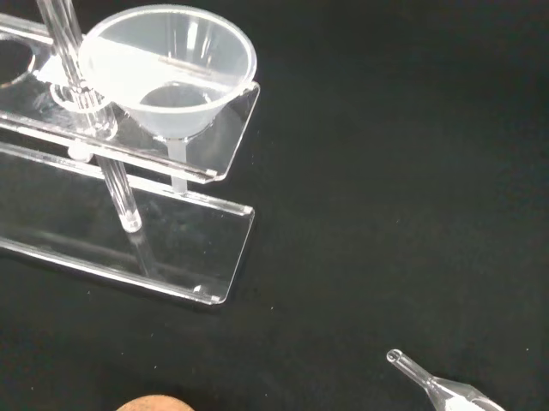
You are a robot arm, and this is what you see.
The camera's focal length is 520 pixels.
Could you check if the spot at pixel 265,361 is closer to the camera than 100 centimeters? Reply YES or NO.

YES.

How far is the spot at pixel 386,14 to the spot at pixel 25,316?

50.8 centimeters

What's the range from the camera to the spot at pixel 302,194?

Looks like 49.0 centimeters.

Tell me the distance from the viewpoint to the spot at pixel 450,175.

The depth is 51.3 centimeters.

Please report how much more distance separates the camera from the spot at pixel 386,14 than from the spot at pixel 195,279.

The spot at pixel 386,14 is farther by 19.7 centimeters.

